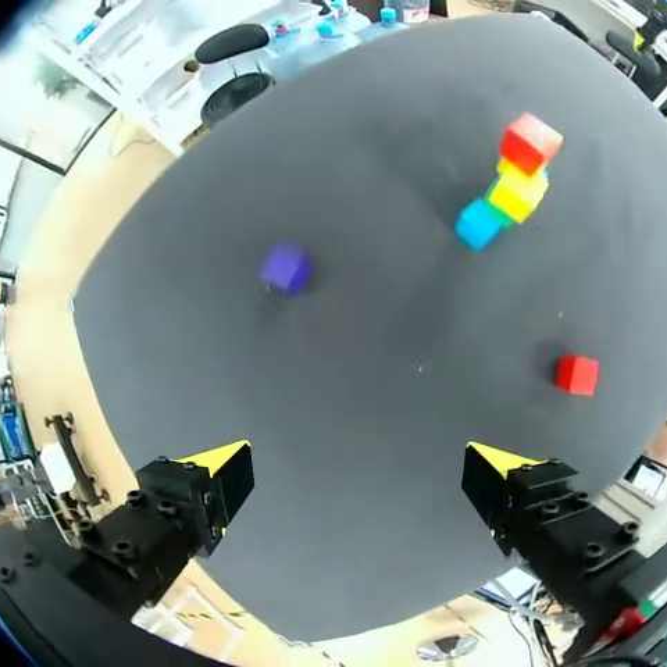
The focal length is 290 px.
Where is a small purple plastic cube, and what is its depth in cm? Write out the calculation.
Position in the image: (285, 271)
Endpoints: (278, 287), (298, 246)
Size in the image = √((298 - 278)² + (287 - 246)²) = 46 px
Real size ≈ 3.9 cm
Distance = focal length × real size / size in the image = 290 × 3.9 / 46 = 24.6 cm
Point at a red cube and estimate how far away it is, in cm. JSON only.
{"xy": [575, 371], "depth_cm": 20.0}
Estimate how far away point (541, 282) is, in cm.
23.5
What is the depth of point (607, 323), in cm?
22.2
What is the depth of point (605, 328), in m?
0.222
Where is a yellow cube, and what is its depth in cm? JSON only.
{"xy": [517, 193], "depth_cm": 15.7}
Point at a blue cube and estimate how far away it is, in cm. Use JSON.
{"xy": [480, 221], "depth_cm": 21.7}
